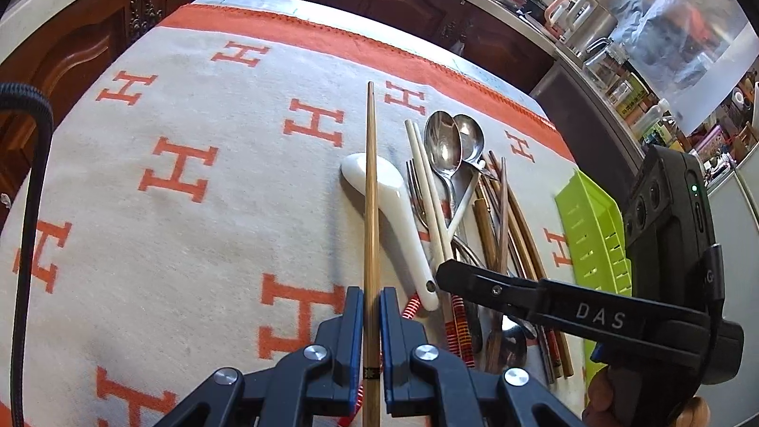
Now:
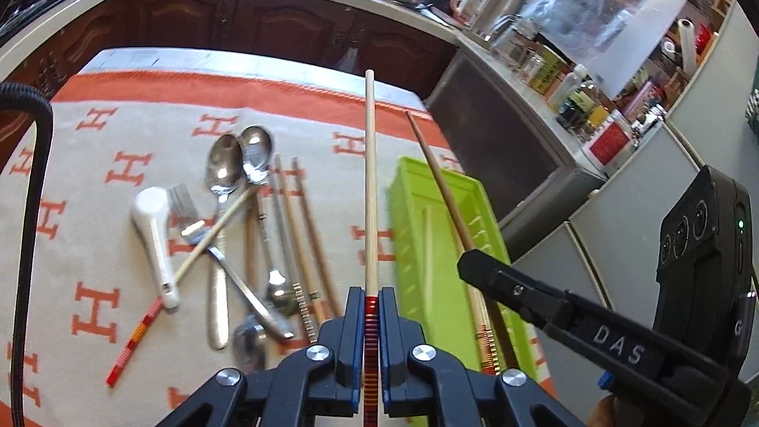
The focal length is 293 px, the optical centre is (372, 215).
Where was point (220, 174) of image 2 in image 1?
[442, 154]
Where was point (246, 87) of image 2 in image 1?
[416, 63]
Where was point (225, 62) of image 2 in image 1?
[377, 30]
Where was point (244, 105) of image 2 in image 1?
[424, 82]
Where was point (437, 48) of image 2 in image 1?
[535, 56]
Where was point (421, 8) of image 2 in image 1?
[520, 13]
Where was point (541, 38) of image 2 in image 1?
[628, 65]
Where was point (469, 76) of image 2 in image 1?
[566, 90]
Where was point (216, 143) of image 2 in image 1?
[431, 118]
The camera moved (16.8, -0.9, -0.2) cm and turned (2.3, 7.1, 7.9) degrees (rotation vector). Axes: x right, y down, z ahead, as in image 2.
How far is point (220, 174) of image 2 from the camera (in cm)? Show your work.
Match in image 1: (442, 154)
Lens distortion: too large to triangulate
Estimated depth ≈ 25.1 cm
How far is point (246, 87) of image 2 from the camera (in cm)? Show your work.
Match in image 1: (416, 63)
Lens distortion: too large to triangulate
Estimated depth ≈ 36.7 cm
